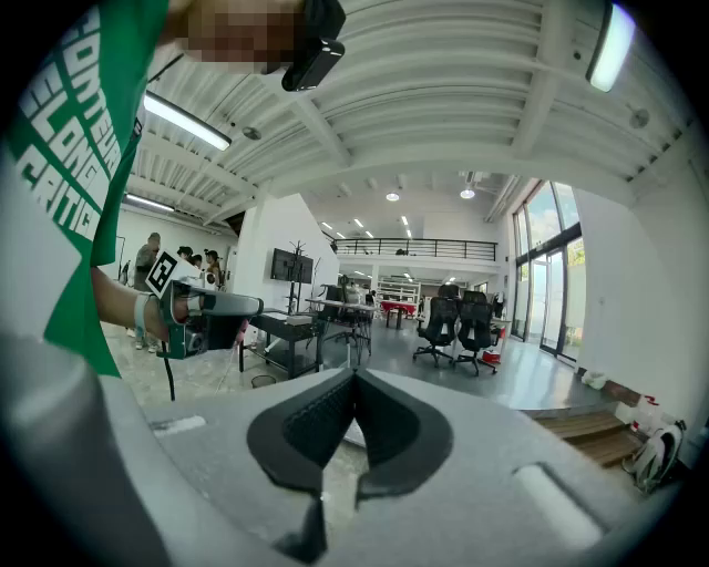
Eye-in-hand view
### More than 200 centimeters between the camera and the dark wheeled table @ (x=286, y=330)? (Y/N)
N.

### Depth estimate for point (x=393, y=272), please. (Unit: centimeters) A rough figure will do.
756 centimeters.

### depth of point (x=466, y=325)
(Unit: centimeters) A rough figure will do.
207 centimeters.

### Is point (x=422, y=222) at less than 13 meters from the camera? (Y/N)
Y.

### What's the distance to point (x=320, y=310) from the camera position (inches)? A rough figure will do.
193 inches.

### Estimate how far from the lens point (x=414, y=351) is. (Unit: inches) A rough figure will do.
110 inches.

